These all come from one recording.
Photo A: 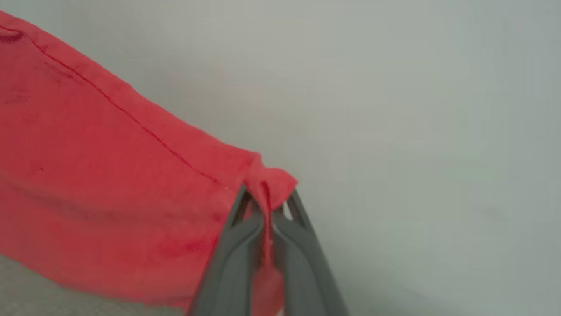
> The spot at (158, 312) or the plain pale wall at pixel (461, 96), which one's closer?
spot at (158, 312)
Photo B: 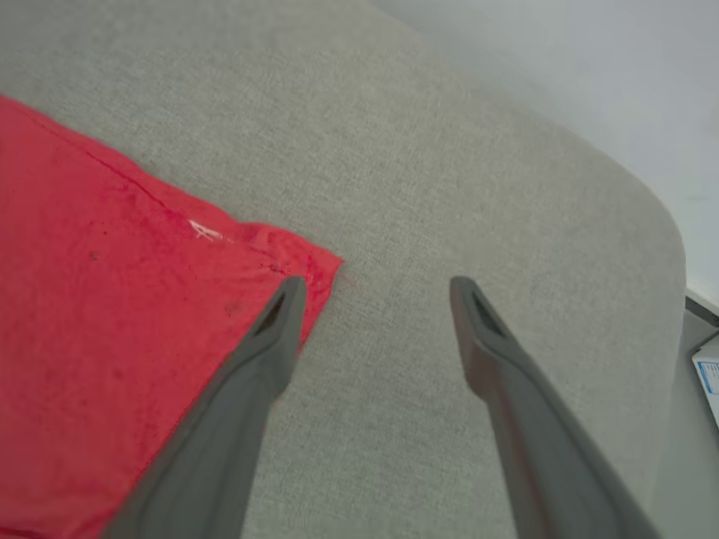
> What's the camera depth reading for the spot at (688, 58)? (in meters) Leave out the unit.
0.347
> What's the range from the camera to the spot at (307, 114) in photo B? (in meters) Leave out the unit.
0.236
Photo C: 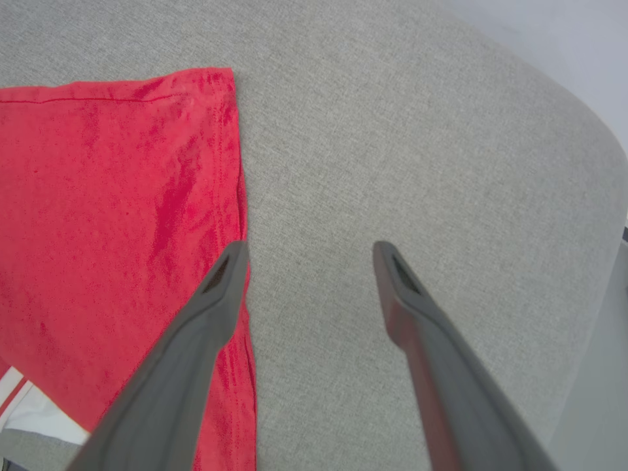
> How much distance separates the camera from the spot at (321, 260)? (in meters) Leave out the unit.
0.240
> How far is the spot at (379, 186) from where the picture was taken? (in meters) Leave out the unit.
0.254
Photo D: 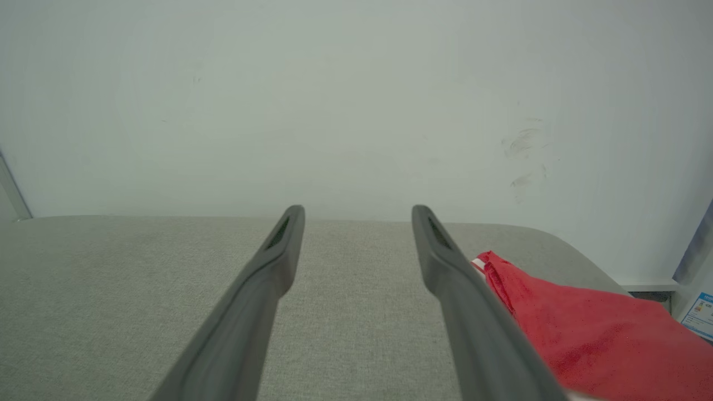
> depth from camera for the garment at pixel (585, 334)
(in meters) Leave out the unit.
0.225
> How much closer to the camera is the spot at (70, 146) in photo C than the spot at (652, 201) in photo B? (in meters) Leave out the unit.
0.123
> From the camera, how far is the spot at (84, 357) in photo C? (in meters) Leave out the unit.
0.213
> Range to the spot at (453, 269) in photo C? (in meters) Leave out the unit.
0.263
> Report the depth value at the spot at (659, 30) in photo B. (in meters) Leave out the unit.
0.338
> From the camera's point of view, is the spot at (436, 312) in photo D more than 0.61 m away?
Nope.
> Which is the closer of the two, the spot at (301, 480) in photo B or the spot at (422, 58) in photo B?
spot at (301, 480) in photo B
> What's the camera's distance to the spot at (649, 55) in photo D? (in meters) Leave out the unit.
0.525
